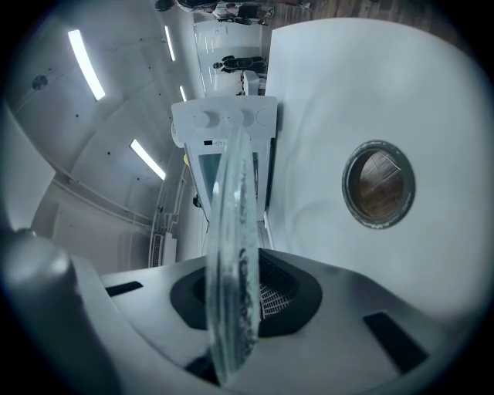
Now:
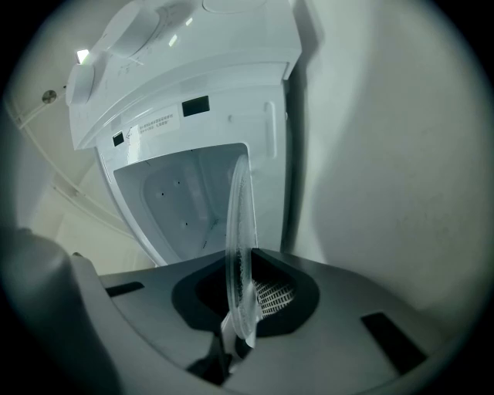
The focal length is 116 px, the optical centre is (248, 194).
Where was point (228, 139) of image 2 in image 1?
[254, 151]
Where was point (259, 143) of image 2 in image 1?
[262, 153]
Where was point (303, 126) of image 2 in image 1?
[275, 148]
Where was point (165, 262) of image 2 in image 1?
[209, 204]
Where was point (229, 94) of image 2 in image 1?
[256, 139]
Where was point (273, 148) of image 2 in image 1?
[266, 154]
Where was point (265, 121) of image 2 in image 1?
[264, 147]
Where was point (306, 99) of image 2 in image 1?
[276, 142]
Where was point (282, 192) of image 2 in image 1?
[267, 166]
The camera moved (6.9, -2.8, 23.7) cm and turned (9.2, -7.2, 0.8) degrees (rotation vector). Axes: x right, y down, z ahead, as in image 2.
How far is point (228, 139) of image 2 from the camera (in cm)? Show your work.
Match in image 1: (254, 151)
Lens distortion: small
Without the rotation = (254, 151) rotated by (-9.2, 7.2, -0.8) degrees = (268, 171)
Disparity in x = 268 - 228 = 40 px
Pixels from centre = 268 - 248 = 20 px
Depth = (focal length * move right - pixels from centre * move ahead) / disparity = (116 * 6.9 - 20 * 23.7) / 40 = (800.4 - 474) / 40 = 326.4 / 40 = 8.2 cm
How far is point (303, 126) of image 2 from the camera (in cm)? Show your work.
Match in image 1: (275, 148)
Lens distortion: too large to triangulate
Depth ≈ 7.8 cm
